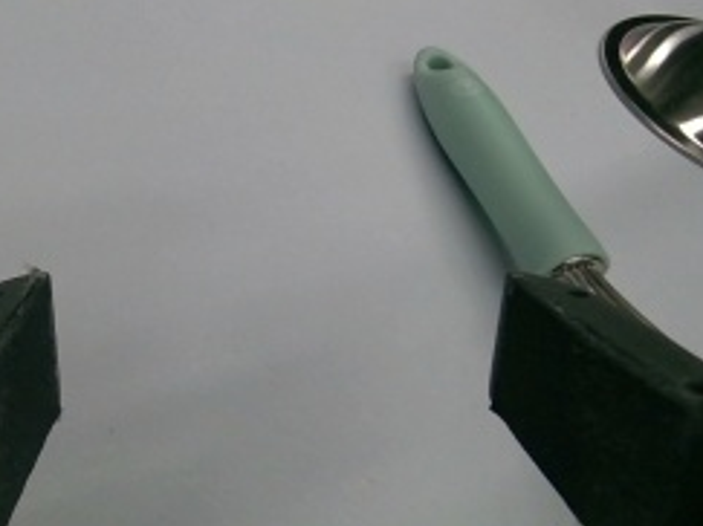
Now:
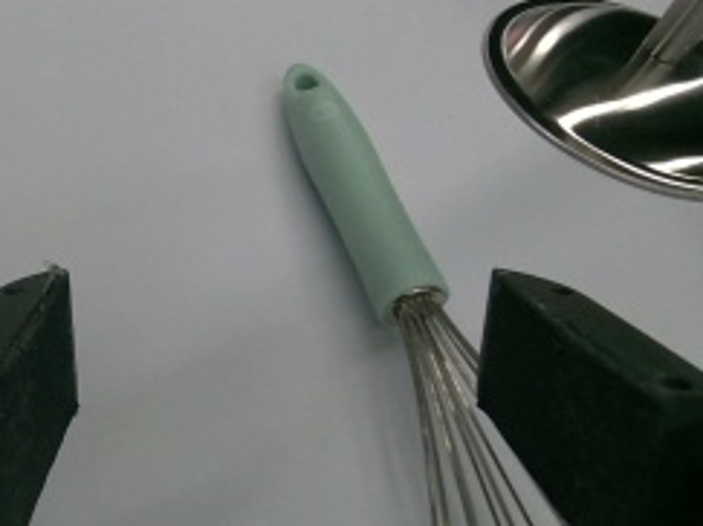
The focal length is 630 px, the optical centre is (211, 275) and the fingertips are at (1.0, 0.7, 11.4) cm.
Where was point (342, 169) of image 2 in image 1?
[486, 142]
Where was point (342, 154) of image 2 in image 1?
[486, 129]
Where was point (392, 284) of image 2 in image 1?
[547, 253]
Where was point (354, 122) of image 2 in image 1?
[494, 100]
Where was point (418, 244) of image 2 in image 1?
[572, 215]
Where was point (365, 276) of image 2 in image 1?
[513, 246]
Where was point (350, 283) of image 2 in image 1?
[495, 254]
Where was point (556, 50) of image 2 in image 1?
[673, 59]
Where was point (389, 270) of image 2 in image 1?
[541, 240]
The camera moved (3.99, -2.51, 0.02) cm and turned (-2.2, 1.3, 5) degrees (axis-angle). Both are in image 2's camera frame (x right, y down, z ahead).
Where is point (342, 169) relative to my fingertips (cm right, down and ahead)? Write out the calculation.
Match in image 1: (486, 142)
Lens distortion: small
With the camera's turn undone = (486, 142) rotated by (2.2, -1.3, -5) degrees = (458, 95)
Parallax in x = 458 − 342 = 116 px
Pixels from centre = 458 − 211 = 247 px
Depth = (focal length × move right − pixels from centre × move ahead) / parallax = (630 × 3.99 − 247 × 0.02) / 116 = (2513.7 − 4.94) / 116 = 2508.76 / 116 = 21.6 cm
Right of the camera = (x − centre x) × depth / focal length = (342 − 211) × 21.6 / 630 = 4.5 cm
Down from the camera = (y − centre y) × depth / focal length = (169 − 275) × 21.6 / 630 = -3.6 cm
Offset = (right, down, depth) − fingertips = (4.5, -3.6, 21.6) − (1.0, 0.7, 11.4) = (3.5, -4.3, 10.2) cm
Is that point where the fingertips would close? no
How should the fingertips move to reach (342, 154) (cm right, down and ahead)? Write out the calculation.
Match in image 1: (486, 129)
Lens distortion: small
With the camera's turn undone = (486, 129) rotated by (2.2, -1.3, -5) degrees = (457, 82)
Parallax in x = 457 − 342 = 115 px
Pixels from centre = 457 − 211 = 246 px
Depth = (focal length × move right − pixels from centre × move ahead) / parallax = (630 × 3.99 − 246 × 0.02) / 115 = (2513.7 − 4.92) / 115 = 2508.78 / 115 = 21.8 cm
Right of the camera = (x − centre x) × depth / focal length = (342 − 211) × 21.8 / 630 = 4.5 cm
Down from the camera = (y − centre y) × depth / focal length = (154 − 275) × 21.8 / 630 = -4.2 cm
Offset = (right, down, depth) − fingertips = (4.5, -4.2, 21.8) − (1.0, 0.7, 11.4) = (3.5, -4.9, 10.4) cm
Is that point where the fingertips would close? no
